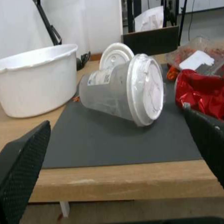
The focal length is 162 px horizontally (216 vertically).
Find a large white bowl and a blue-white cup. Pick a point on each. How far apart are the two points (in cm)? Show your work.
Large white bowl: pixel (33, 77), depth ≈ 32.0 cm
Blue-white cup: pixel (106, 89), depth ≈ 26.7 cm
Gap across the image ≈ 14.5 cm
Depth gap = 32.0 - 26.7 = 5.3 cm
Straight-line distance = √(gap across the image² + depth gap²) = √(14.5² + 5.3²) = 15.4 cm
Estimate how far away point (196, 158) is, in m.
0.193
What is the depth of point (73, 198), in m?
0.195
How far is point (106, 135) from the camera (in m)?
0.262
